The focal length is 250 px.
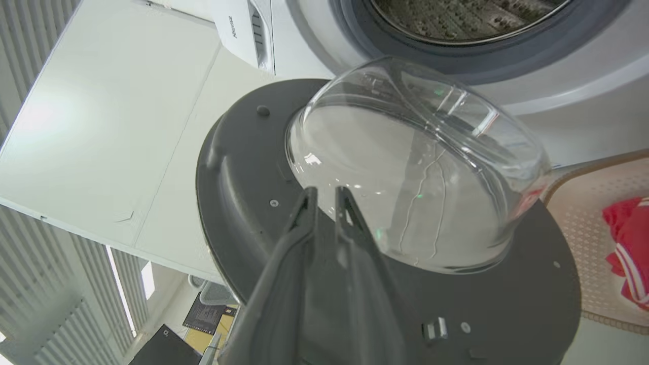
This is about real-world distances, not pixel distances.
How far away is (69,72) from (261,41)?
1.112 metres

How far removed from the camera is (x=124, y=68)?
100.4 centimetres

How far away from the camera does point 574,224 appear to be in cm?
45.8

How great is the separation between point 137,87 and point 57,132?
14.41 inches

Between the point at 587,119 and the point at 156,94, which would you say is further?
the point at 156,94

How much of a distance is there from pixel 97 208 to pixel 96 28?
762 millimetres

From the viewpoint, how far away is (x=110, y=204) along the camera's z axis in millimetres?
924

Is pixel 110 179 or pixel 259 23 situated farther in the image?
pixel 110 179

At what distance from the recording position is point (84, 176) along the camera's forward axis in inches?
36.85

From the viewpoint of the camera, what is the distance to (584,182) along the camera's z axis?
435 millimetres

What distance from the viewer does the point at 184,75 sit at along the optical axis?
100.8 cm

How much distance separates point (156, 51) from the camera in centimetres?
101.5

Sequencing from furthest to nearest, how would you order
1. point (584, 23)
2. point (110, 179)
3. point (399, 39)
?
point (110, 179)
point (399, 39)
point (584, 23)

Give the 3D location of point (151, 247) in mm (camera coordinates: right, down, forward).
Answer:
(-632, 251, 906)

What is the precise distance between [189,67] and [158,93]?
0.530 ft

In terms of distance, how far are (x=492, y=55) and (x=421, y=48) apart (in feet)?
0.370

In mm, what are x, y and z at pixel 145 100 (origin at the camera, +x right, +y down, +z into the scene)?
(-714, -319, 991)

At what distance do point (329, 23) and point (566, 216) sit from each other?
22.17 inches

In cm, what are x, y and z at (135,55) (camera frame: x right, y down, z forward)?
(-77.9, -51.6, 101.1)

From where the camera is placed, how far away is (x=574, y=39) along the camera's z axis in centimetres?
28.9

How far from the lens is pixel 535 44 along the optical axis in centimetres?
33.3

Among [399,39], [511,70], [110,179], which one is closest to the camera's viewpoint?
[511,70]

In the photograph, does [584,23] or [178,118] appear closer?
[584,23]
